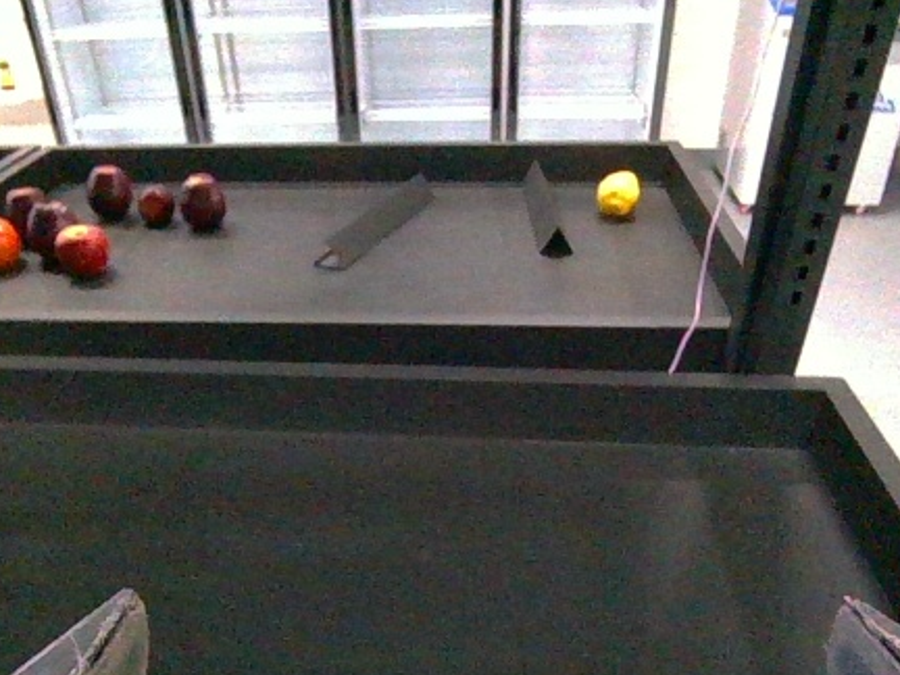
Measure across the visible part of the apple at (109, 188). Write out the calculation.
Real size ≈ 9.4 cm
Opposite edges: (109, 165), (109, 221)
Size in the image = 221 − 165 = 56 px
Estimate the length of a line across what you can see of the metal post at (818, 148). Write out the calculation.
Real size ≈ 7.5 cm
Opposite edges: (771, 134), (854, 159)
Size in the image = √((854 − 771)² + (159 − 134)²) = 87 px
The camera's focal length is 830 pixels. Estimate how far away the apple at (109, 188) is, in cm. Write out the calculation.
Depth = focal length × real size ÷ size in the image = 830 × 9.4 ÷ 56 = 139.3 cm
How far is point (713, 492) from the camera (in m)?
0.78
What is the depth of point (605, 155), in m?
1.51
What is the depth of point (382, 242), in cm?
129.7
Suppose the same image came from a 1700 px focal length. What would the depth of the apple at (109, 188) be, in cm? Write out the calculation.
Depth = focal length × real size ÷ size in the image = 1700 × 9.4 ÷ 56 = 285.4 cm
